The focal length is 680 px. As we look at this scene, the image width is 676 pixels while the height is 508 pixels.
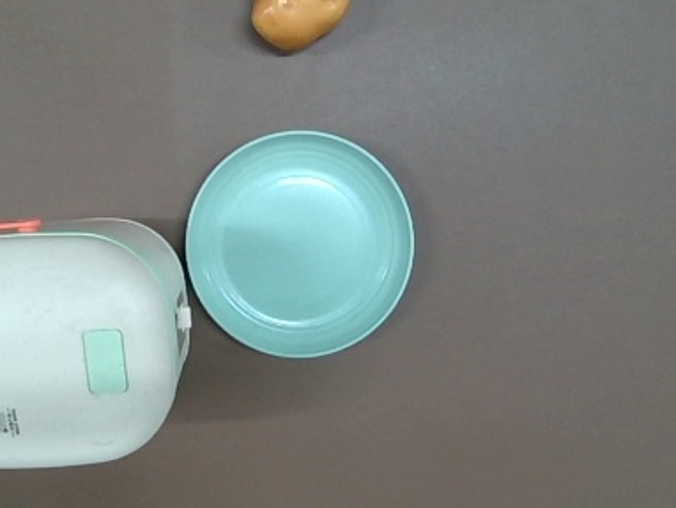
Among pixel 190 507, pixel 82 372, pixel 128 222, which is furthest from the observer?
pixel 190 507

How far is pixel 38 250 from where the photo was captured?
1.414 ft

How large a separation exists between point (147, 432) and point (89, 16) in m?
0.355

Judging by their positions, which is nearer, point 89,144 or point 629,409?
point 89,144

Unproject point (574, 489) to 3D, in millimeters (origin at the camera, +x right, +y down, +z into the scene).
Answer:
(238, 238, 686)

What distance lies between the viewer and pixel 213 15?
1.933ft

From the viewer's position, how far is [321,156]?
0.602 meters

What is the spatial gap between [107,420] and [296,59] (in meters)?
0.341

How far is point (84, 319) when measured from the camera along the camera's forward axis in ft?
1.411

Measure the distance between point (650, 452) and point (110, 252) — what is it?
1.838ft

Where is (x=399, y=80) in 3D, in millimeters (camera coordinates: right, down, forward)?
(51, -148, 612)

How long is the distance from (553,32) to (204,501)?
0.539 metres

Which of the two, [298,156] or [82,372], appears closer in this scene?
[82,372]

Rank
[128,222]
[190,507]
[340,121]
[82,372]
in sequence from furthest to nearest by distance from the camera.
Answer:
1. [190,507]
2. [340,121]
3. [128,222]
4. [82,372]

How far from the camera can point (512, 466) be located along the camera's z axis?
2.219ft

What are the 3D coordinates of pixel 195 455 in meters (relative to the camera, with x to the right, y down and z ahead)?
(-0.140, 0.198, 0.645)

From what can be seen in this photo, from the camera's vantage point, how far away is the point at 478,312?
0.649 meters

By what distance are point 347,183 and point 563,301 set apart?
23.4 cm

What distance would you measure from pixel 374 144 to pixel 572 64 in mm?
184

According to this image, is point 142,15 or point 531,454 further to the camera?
point 531,454

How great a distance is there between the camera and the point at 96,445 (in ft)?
1.460

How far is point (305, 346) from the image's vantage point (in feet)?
2.026

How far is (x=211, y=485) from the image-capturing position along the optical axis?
2.135 feet
